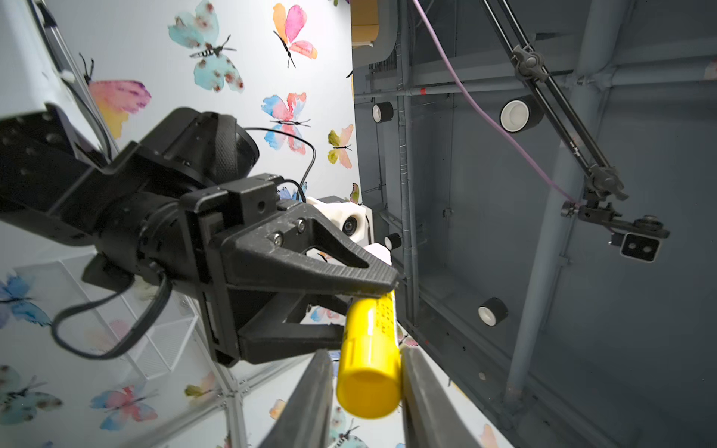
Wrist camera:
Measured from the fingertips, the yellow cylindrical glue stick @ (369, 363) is 0.4 in away.
